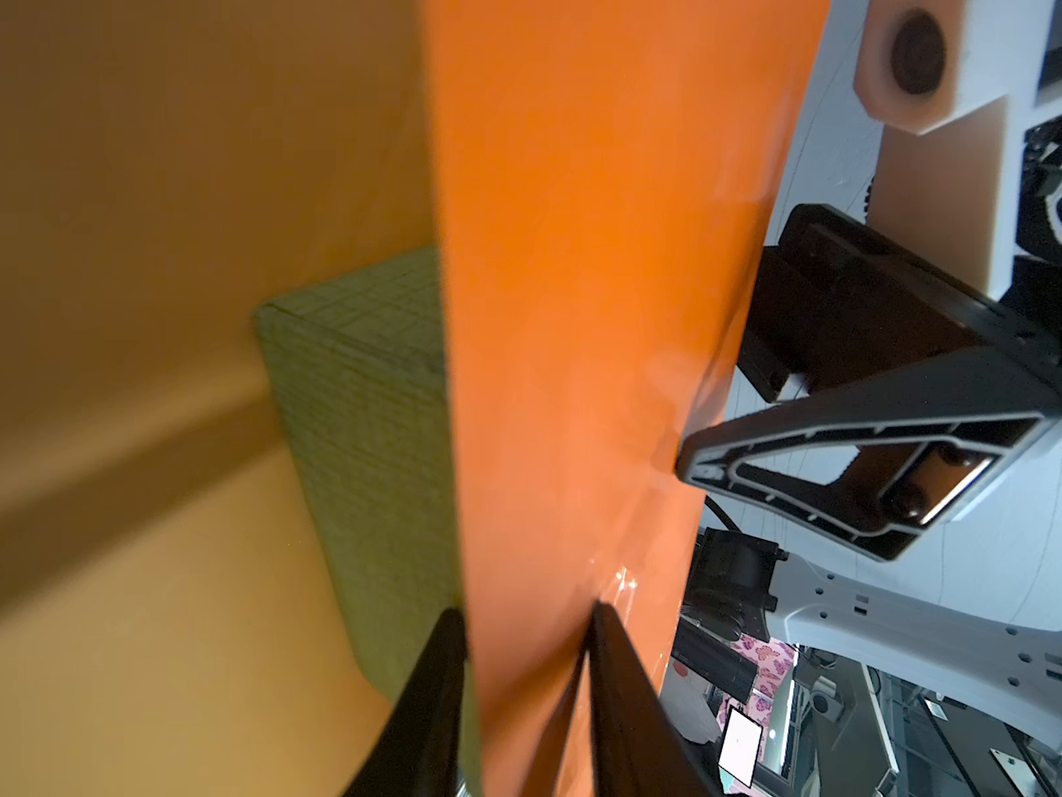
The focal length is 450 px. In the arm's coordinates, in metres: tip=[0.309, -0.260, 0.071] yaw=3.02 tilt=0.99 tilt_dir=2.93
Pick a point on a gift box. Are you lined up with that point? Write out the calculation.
Gift box: at (359, 428)
Where the gripper would land if lowered straight down: (523, 642)
Gap right in the image ~ -0.005 m
Gap up in the image ~ 0.044 m
Image right, in the arm's axes = (cos(yaw), sin(yaw)) = (cos(3.02), sin(3.02)) = (-0.993, 0.121)
Image up, in the arm's axes = (-sin(yaw), cos(yaw)) = (-0.121, -0.993)
Move = gap right * image right + gap up * image up = -0.005 * (-0.993, 0.121) + 0.044 * (-0.121, -0.993) = (0.000, -0.044) m
Goal = tip + move = (0.309, -0.260) + (0.000, -0.044) = (0.309, -0.304) m
Distance to move = sqrt(0.000**2 + (-0.044)**2) = 0.044 m
Lined up (within 0.02 m)? 0.044 >= 0.02, so no
